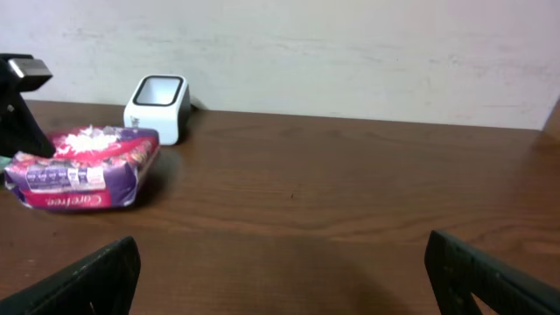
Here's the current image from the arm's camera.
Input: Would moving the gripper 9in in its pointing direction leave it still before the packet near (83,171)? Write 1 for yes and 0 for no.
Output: 0
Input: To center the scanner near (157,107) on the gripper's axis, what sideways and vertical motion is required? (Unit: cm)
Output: The gripper should go 19cm to the left and 4cm down.
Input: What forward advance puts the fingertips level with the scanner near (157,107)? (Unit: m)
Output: Something like 0.37m.
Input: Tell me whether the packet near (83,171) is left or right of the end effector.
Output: Left, judging by the image.
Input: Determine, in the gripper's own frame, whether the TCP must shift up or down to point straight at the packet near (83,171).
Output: In the tool frame, the vertical direction toward the packet near (83,171) is down.
